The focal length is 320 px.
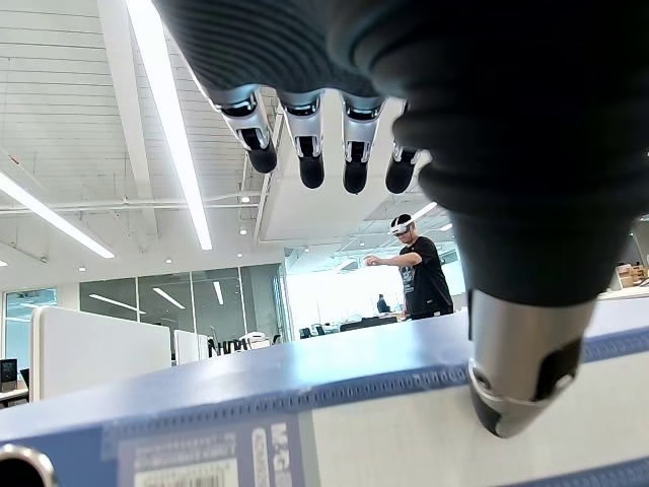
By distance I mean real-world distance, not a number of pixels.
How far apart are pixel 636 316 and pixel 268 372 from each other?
119 mm

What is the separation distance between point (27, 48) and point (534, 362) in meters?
3.147

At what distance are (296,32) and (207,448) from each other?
0.101m

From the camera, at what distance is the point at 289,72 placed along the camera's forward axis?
0.076 meters

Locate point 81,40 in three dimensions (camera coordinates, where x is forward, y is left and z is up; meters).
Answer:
(2.018, 1.621, 1.436)

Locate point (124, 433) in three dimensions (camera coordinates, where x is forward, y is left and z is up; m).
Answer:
(0.085, 0.056, -0.046)

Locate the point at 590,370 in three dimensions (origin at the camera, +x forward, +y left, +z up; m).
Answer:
(0.082, -0.067, -0.028)

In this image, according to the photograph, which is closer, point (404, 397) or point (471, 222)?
point (471, 222)

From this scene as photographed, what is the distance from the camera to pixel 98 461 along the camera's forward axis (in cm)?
8.2

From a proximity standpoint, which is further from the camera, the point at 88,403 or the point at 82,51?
the point at 82,51

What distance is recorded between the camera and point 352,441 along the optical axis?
8.4 centimetres

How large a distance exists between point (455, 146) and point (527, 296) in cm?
3.2

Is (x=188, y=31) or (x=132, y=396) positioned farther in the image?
(x=132, y=396)

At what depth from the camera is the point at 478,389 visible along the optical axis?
0.079m

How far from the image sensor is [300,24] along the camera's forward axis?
0.064 m

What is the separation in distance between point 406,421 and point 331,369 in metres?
0.030

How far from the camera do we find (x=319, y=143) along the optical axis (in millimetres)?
169

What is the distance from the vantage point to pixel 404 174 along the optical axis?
0.545 ft

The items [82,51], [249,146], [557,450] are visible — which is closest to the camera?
[557,450]

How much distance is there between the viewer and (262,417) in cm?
8.5

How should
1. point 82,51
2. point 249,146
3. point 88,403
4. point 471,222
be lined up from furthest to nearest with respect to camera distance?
point 82,51, point 249,146, point 88,403, point 471,222

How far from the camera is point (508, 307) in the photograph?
6.5 centimetres

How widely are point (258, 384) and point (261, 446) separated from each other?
0.069 ft
